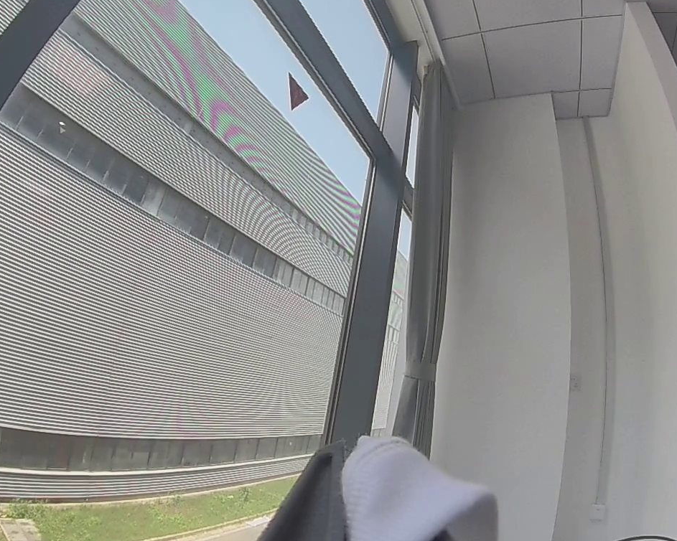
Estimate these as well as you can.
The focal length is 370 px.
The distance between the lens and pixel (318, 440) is 1.4m.
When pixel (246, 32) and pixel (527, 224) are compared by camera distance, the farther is pixel (527, 224).
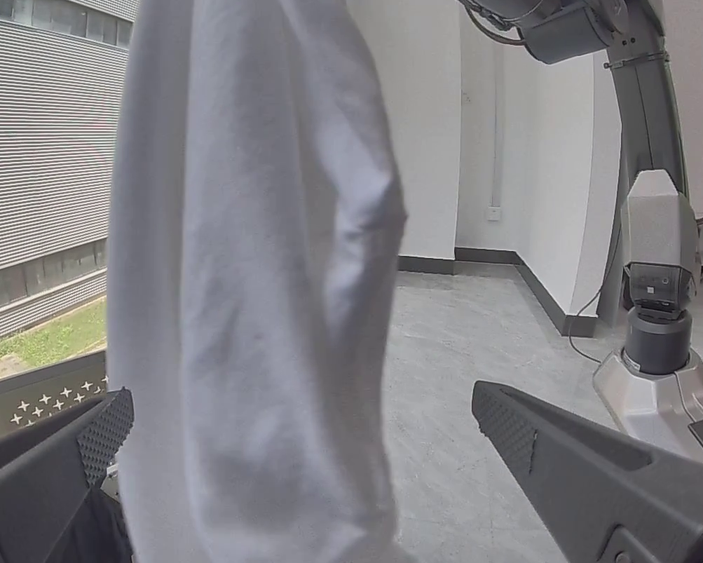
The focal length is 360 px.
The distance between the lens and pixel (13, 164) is 0.5m.
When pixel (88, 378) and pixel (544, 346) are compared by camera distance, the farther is pixel (544, 346).
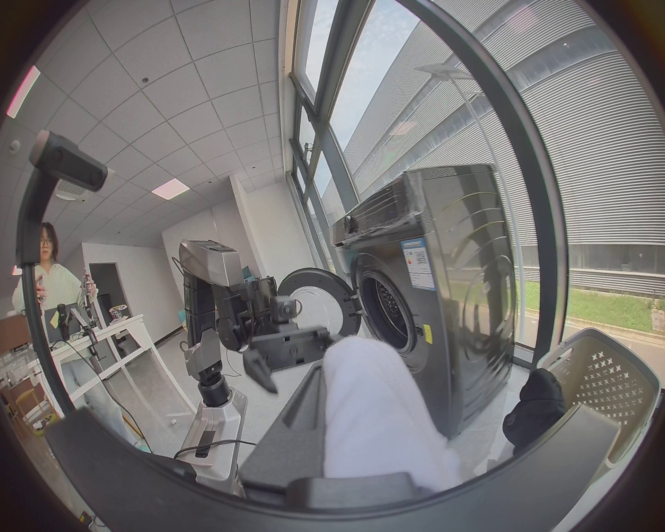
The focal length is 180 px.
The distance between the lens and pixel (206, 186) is 3.2m.
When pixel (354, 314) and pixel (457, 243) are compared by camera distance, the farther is pixel (354, 314).
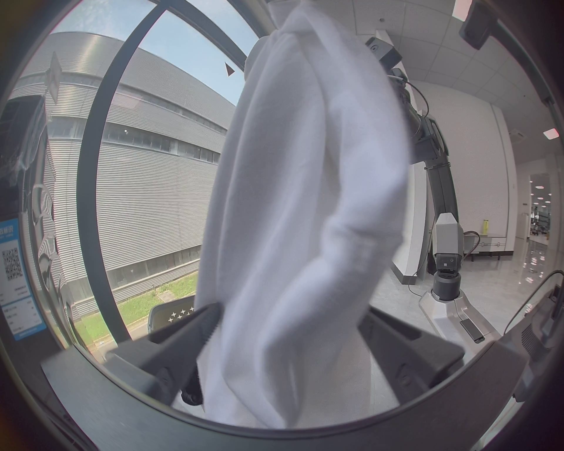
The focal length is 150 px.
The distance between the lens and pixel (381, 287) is 1.2m.
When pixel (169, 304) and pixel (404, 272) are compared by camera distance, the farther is pixel (404, 272).
